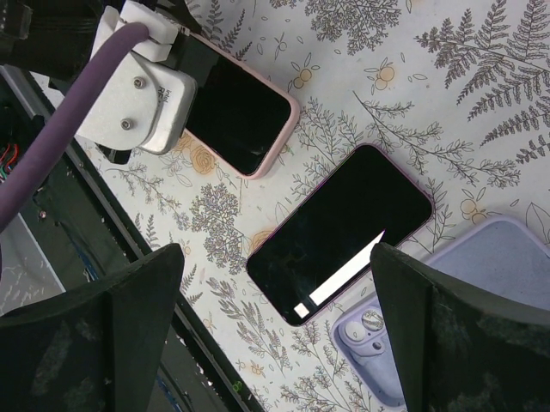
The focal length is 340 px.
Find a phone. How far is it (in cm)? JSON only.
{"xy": [367, 203], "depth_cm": 23.9}
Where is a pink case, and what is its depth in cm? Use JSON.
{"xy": [289, 126], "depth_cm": 25.4}
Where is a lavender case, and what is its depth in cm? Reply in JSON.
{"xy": [499, 257], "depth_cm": 20.9}
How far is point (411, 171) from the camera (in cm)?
23.2
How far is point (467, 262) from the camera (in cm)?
21.8
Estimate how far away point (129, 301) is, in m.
0.10
